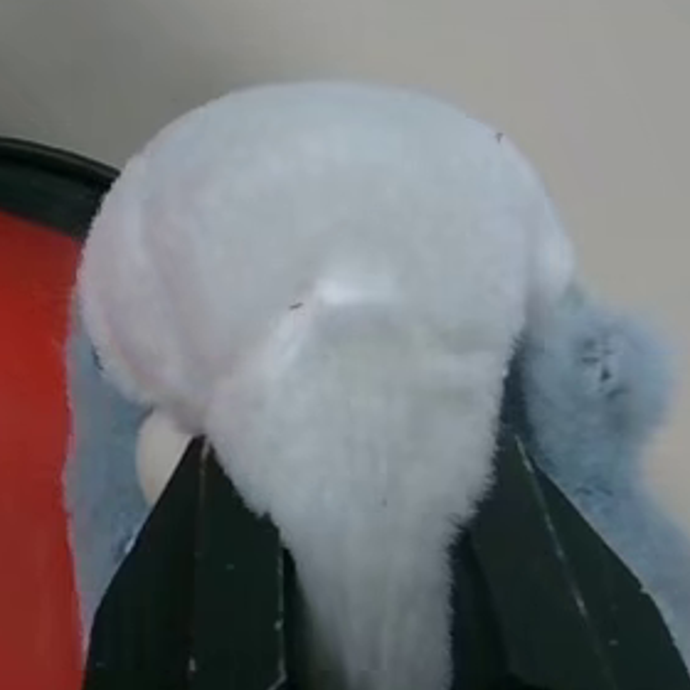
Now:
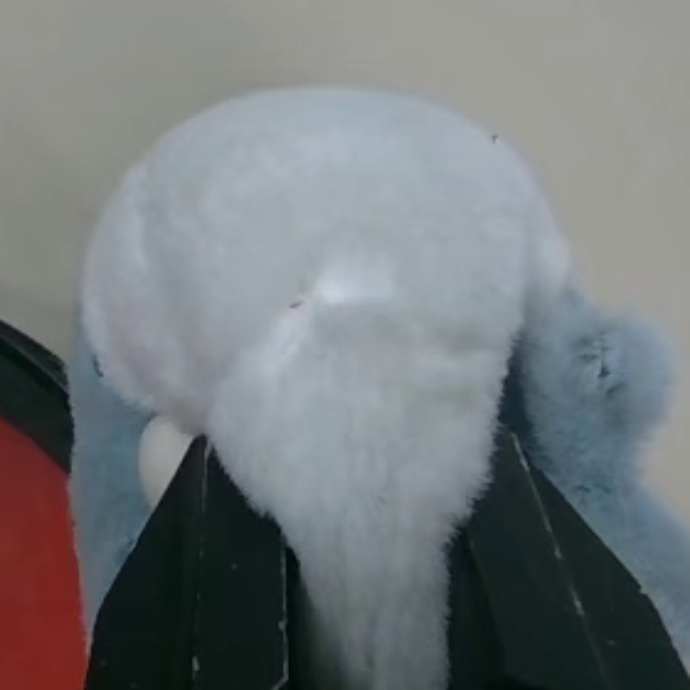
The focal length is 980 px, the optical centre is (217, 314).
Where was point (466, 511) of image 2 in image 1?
on the gripper
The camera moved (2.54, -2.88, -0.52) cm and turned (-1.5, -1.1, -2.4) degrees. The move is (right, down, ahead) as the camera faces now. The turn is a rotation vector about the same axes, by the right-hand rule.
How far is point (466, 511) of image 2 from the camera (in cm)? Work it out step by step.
Match in image 1: it moves with the camera, so can't triangulate
Estimated depth ≈ 7.0 cm
